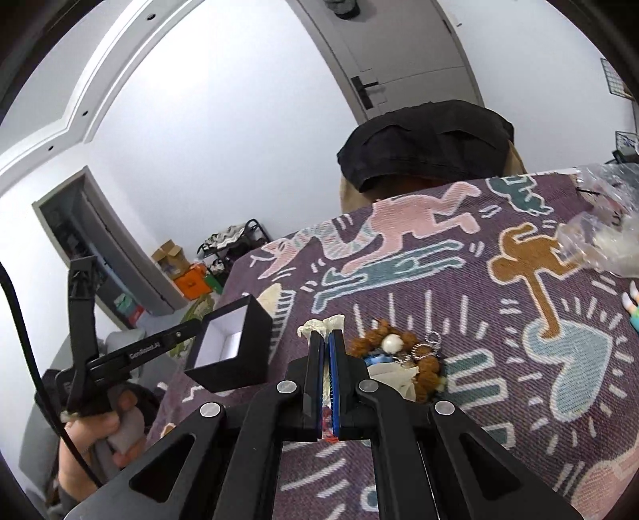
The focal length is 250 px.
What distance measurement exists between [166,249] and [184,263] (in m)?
0.255

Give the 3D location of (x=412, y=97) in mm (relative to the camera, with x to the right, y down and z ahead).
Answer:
(558, -1115, 1175)

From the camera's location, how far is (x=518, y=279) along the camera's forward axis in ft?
0.728

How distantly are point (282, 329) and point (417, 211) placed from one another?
0.299 m

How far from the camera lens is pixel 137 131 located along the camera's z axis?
1426 millimetres

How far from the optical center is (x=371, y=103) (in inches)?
49.19

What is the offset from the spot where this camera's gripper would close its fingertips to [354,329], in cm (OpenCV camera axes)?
(3.6, 3.0, 16.4)

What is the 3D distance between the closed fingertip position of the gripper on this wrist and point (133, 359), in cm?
15.5

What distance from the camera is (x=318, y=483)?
164 millimetres

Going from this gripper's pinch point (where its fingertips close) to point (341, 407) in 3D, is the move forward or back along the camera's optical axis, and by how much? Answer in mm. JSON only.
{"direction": "back", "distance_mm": 57}

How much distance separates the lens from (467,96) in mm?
1074

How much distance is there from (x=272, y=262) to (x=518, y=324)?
18.09 inches

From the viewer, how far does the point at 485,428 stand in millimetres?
139

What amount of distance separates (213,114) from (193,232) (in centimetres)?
114.8

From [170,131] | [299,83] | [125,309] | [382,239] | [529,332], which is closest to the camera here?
[529,332]

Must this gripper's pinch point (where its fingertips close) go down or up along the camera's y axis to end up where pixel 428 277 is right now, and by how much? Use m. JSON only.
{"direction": "up", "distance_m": 0.034}

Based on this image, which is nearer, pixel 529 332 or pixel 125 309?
pixel 529 332

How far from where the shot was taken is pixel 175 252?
7.241 ft

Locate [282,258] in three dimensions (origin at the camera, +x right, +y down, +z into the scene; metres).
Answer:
(-0.086, -0.035, 0.512)

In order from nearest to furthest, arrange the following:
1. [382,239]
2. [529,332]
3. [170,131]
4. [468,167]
[529,332] → [382,239] → [468,167] → [170,131]

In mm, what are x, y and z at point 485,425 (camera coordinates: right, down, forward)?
(133, 123, 141)

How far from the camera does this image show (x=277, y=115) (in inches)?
54.25

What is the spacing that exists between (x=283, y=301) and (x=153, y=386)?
1.377 meters

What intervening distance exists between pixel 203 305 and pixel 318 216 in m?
1.473

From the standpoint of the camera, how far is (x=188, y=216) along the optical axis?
6.527 feet

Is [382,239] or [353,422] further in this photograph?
[382,239]

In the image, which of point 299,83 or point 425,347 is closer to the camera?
point 425,347
